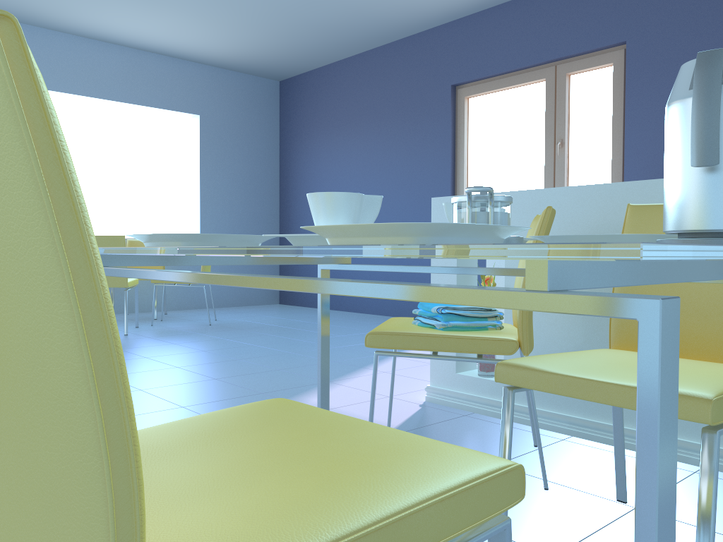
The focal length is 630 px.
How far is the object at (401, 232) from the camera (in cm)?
70.9
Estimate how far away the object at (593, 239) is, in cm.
100.9
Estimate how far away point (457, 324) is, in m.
1.74
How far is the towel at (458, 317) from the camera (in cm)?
174.9
